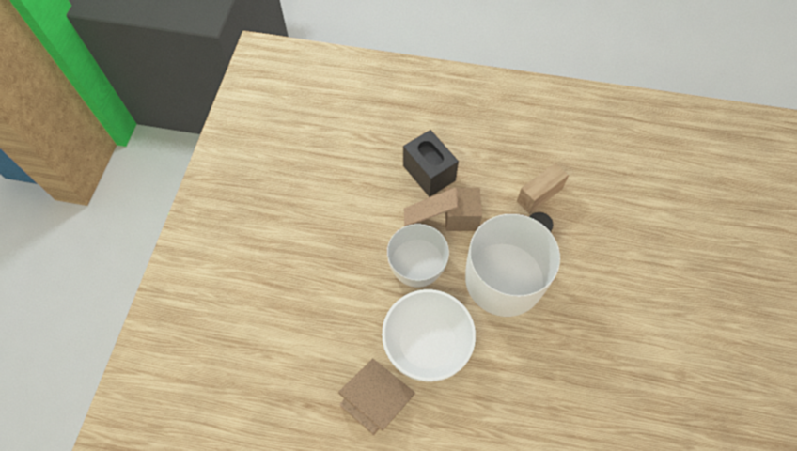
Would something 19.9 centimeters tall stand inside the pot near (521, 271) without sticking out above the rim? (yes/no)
No
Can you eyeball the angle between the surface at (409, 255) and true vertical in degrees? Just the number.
90
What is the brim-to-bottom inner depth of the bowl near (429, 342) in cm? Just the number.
4.9
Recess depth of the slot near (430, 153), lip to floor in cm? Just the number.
1.8
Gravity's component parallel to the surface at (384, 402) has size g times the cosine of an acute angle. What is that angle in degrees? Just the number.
63
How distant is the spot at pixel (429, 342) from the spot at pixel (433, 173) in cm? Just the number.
32.0
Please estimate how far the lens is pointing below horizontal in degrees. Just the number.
63
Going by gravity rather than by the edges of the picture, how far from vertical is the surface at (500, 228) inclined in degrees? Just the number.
1
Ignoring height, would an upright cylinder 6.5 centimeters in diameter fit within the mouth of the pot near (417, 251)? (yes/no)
Yes
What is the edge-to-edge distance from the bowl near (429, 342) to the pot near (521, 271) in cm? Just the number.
3.5
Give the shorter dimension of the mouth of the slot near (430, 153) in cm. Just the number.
3.4
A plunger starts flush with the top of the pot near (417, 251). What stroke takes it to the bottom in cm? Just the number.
5.1
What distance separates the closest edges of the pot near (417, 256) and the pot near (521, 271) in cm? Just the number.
3.5
